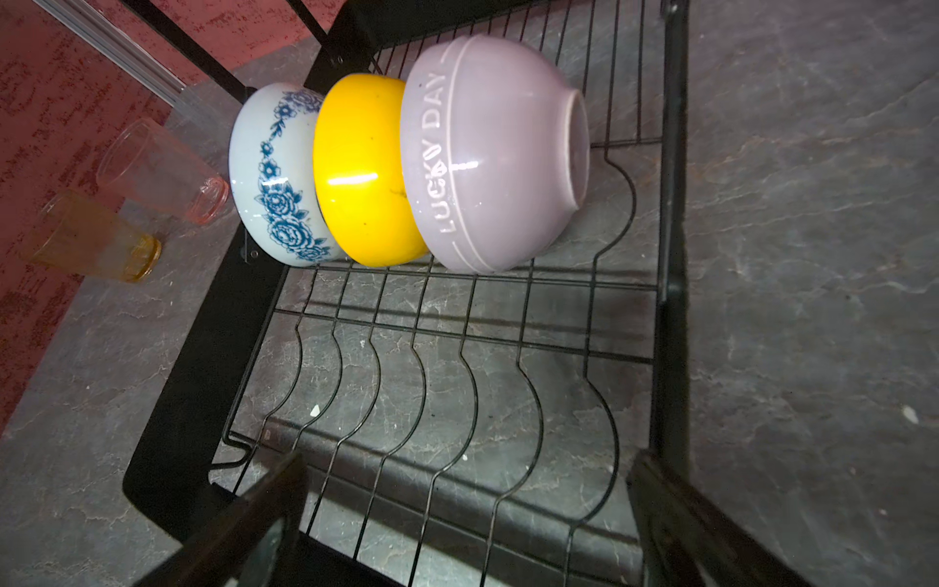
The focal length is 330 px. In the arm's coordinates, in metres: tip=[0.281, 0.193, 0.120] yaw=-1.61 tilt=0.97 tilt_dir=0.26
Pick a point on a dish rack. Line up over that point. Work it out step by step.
Dish rack: at (425, 439)
Going straight down, the gripper lands at: (530, 463)
Gap right in the image ≈ -0.072 m
Gap up in the image ≈ 0.013 m
Image right, in the arm's axes = (cos(yaw), sin(yaw)) = (cos(-1.61), sin(-1.61)) = (-0.039, -0.999)
Image up, in the arm's axes = (-sin(yaw), cos(yaw)) = (0.999, -0.039)
Move = gap right × image right + gap up × image up = -0.072 × (-0.039, -0.999) + 0.013 × (0.999, -0.039) = (0.016, 0.071) m
New position = tip + move = (0.281, 0.193) + (0.016, 0.071) = (0.297, 0.264) m
Length of the move = √(0.016² + 0.071²) = 0.073 m
Lined up before the move (within 0.02 m)? 0.073 ≥ 0.02, so no
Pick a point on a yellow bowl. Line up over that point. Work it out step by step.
Yellow bowl: at (357, 141)
Going straight down, the gripper lands at: (530, 463)
Gap right in the image ≈ -0.052 m
Gap up in the image ≈ 0.138 m
Image right, in the arm's axes = (cos(yaw), sin(yaw)) = (cos(-1.61), sin(-1.61)) = (-0.039, -0.999)
Image up, in the arm's axes = (-sin(yaw), cos(yaw)) = (0.999, -0.039)
Move = gap right × image right + gap up × image up = -0.052 × (-0.039, -0.999) + 0.138 × (0.999, -0.039) = (0.140, 0.047) m
New position = tip + move = (0.281, 0.193) + (0.140, 0.047) = (0.421, 0.240) m
Length of the move = √(0.140² + 0.047²) = 0.148 m
Lined up before the move (within 0.02 m)? 0.148 ≥ 0.02, so no
